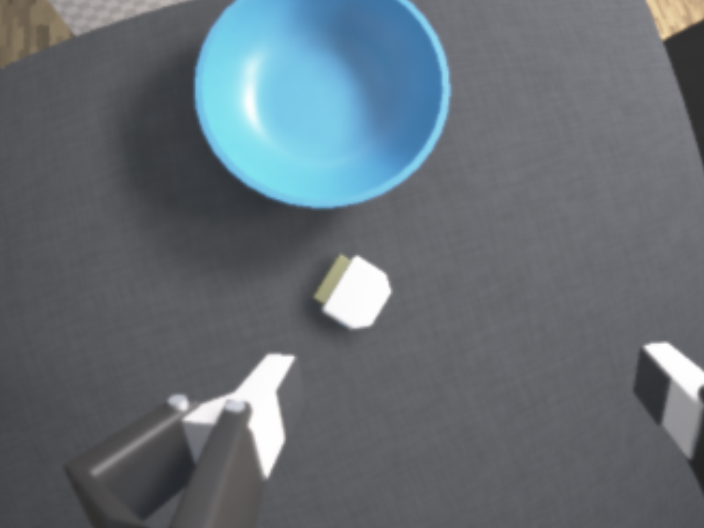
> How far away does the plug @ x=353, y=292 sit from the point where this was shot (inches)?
roughly 8.2 in
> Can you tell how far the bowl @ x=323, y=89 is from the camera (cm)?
roughly 20.9 cm
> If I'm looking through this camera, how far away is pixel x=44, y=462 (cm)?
roughly 19.3 cm
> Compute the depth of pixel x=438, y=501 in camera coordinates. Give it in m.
roughly 0.221 m
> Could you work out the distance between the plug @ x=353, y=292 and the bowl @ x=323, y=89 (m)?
roughly 0.092 m
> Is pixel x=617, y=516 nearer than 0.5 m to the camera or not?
yes
